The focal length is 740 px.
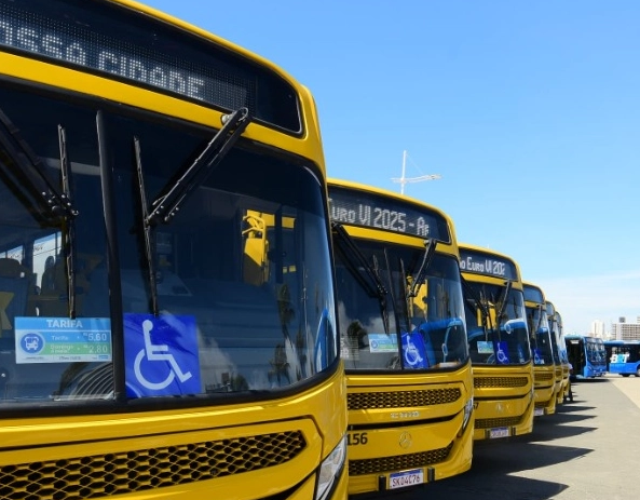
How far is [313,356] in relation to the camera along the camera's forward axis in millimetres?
3562

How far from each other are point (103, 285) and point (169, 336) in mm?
343

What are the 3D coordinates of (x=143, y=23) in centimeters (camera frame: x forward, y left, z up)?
(335, 77, 97)

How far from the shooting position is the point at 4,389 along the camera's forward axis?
247 cm

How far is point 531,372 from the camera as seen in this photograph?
11015 millimetres

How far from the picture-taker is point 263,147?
3630 mm

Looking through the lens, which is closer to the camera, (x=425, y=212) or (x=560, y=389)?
(x=425, y=212)

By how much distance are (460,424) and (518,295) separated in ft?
20.1

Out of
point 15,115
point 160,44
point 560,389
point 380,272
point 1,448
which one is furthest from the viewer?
point 560,389

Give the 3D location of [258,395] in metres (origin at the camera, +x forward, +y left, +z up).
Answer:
(3.11, 0.26, -0.62)

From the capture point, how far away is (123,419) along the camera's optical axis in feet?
8.53

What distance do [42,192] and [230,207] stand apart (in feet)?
3.24

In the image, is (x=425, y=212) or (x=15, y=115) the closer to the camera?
(x=15, y=115)

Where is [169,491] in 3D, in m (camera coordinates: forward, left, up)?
(2.66, 0.56, -0.89)

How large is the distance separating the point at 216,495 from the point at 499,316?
366 inches

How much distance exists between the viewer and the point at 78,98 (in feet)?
9.61

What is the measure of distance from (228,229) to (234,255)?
0.42 feet

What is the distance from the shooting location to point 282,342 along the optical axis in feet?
11.2

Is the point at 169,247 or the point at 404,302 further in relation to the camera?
the point at 404,302

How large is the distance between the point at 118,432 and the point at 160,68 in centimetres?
162

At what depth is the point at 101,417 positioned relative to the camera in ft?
8.37

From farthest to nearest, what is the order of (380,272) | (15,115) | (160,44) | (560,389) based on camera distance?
1. (560,389)
2. (380,272)
3. (160,44)
4. (15,115)

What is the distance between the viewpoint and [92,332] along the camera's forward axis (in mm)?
2711
